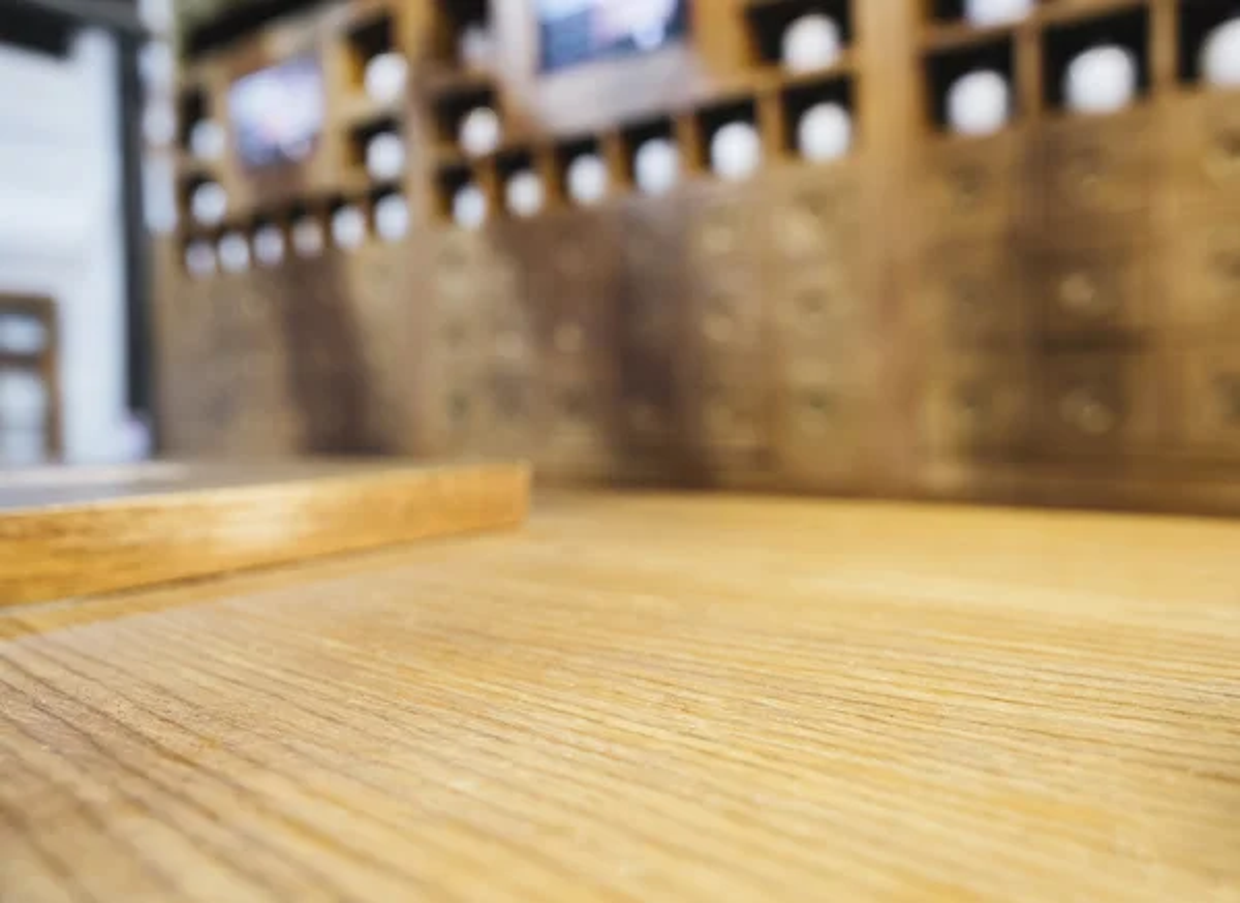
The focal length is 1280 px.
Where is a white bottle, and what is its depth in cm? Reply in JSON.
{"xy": [1100, 79], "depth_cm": 237.0}
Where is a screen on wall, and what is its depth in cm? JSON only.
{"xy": [277, 112], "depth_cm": 358.8}
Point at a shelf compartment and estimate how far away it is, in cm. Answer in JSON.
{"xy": [964, 65], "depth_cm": 258.0}
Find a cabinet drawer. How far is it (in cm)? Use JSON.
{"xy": [1098, 401], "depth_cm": 233.6}
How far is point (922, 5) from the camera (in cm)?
251.8
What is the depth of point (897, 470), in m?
2.554
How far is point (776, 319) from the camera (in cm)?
267.4
